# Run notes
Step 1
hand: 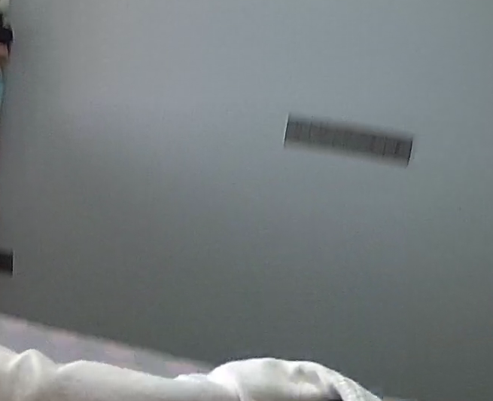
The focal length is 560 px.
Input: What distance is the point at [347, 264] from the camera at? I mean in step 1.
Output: ~174 cm
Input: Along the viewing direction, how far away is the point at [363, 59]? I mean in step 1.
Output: ~172 cm
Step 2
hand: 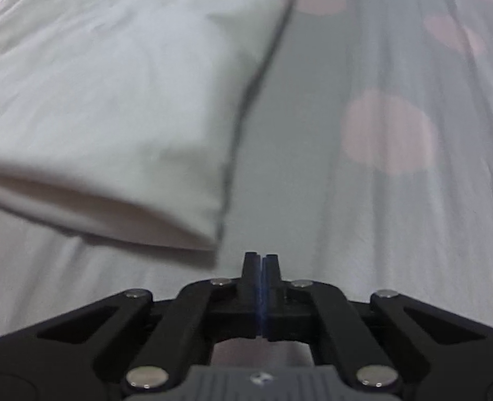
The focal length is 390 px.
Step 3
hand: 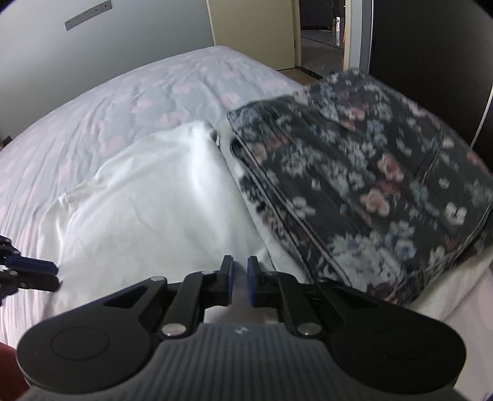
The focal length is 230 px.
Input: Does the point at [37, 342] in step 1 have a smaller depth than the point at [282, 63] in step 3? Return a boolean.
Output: true
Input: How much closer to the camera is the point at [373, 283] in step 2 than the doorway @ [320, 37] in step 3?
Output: 222 cm
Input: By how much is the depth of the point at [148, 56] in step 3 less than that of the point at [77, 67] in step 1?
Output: 60 cm
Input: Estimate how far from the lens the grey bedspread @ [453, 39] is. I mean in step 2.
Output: ~28 cm
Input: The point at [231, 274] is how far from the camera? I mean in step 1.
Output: ~185 cm
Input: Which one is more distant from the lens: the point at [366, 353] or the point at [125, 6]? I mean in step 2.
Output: the point at [125, 6]
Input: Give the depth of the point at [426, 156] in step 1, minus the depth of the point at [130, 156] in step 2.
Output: 152 cm
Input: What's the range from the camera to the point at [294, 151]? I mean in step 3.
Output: ~16 cm
